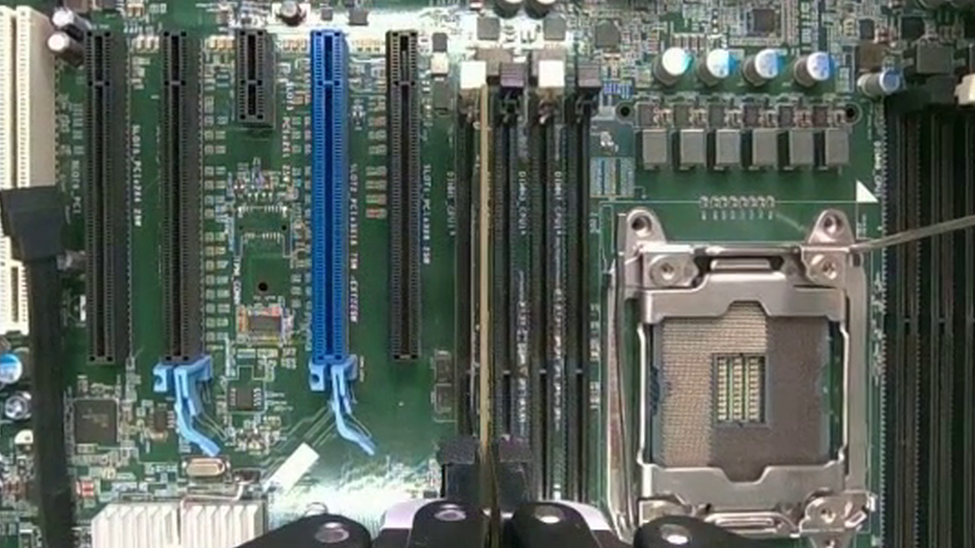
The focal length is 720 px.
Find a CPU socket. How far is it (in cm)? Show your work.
Position in the image: (745, 335)
Opposite edges: (607, 385), (866, 385)
Size in the image = 866 - 607 = 259 px
Actual size ≈ 7.6 cm
Distance = focal length · actual size / size in the image = 720 · 7.6 / 259 = 21.1 cm
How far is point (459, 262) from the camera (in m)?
0.20
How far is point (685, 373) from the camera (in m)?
0.20
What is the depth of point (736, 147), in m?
0.20
